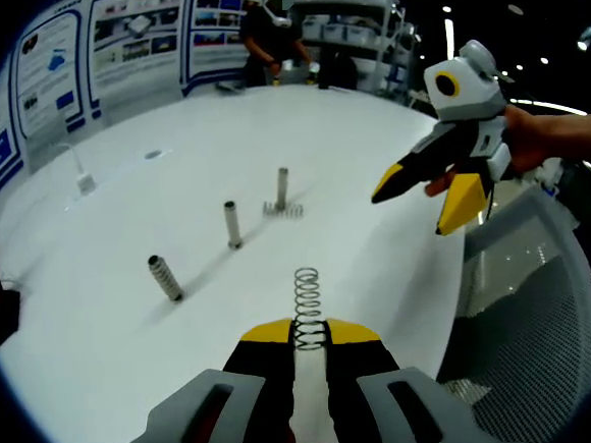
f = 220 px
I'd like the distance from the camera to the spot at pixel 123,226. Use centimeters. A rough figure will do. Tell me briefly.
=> Roughly 24 centimetres from the viewpoint.
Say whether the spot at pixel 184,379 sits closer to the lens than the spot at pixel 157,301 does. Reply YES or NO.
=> YES
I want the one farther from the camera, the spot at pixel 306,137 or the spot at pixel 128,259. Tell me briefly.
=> Farther: the spot at pixel 306,137
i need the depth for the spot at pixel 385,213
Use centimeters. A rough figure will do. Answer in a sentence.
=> It's about 30 centimetres away.
